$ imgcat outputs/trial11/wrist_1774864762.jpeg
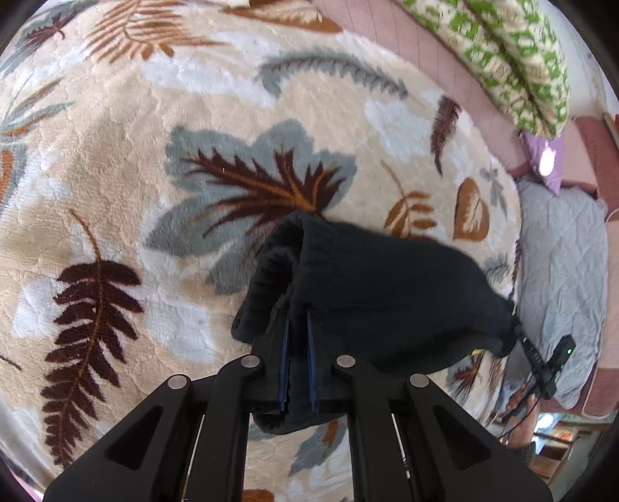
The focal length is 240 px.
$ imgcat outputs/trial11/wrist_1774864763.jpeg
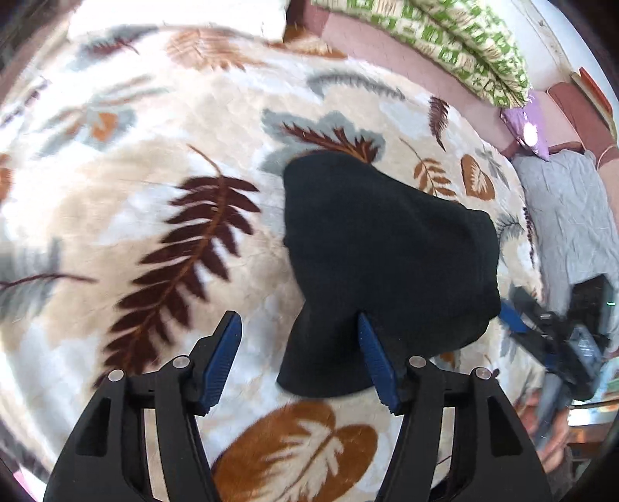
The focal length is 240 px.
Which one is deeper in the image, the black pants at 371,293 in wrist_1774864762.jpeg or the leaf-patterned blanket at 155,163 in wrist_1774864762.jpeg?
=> The black pants
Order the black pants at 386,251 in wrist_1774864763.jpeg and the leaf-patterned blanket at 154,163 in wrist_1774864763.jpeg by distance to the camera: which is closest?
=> The black pants
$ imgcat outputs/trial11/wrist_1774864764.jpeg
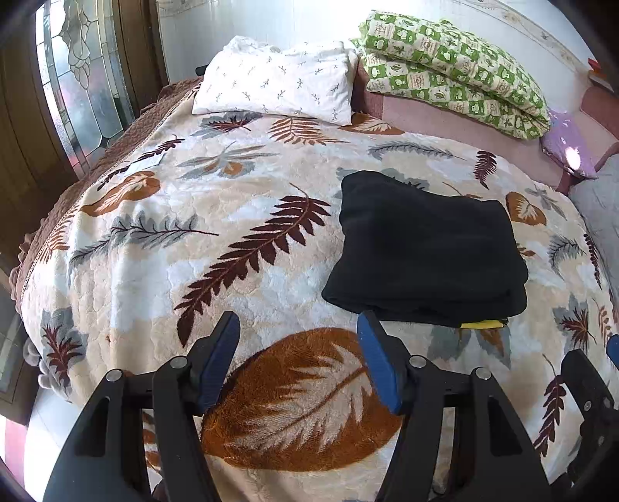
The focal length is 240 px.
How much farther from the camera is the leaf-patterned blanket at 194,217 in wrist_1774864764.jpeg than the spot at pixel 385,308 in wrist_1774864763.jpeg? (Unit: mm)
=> 146 millimeters
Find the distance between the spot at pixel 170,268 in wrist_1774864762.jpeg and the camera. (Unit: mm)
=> ~126 millimeters
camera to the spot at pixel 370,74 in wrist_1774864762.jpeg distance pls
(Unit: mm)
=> ~225 millimeters
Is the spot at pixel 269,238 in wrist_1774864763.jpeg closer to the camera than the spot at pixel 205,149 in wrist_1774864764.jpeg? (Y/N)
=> Y
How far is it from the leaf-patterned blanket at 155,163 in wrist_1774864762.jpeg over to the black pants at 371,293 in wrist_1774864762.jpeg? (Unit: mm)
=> ~176 millimeters
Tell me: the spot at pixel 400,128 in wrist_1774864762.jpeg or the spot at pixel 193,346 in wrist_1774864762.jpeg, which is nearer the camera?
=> The spot at pixel 193,346 in wrist_1774864762.jpeg
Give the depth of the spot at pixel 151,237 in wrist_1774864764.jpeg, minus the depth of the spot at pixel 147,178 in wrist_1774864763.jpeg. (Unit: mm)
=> 101 millimeters
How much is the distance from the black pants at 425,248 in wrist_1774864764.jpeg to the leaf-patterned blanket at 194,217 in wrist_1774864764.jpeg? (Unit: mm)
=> ~249 millimeters
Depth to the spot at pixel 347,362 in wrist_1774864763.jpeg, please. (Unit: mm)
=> ~112 millimeters
